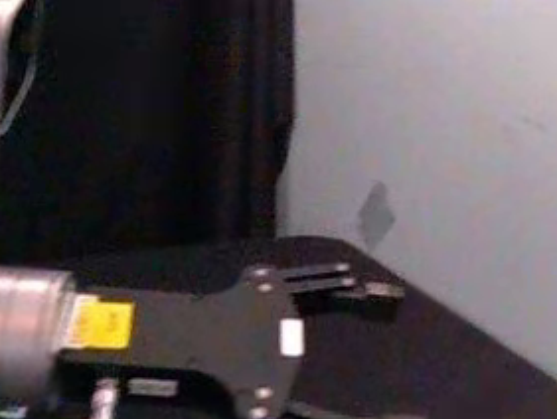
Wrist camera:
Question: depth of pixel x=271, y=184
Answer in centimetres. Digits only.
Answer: 99.1

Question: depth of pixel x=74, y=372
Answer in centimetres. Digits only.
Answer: 31.5

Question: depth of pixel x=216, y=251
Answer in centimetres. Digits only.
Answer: 81.6

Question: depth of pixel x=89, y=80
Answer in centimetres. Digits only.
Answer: 91.0

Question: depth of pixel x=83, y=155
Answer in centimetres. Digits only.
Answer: 92.9

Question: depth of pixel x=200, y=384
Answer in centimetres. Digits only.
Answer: 31.6

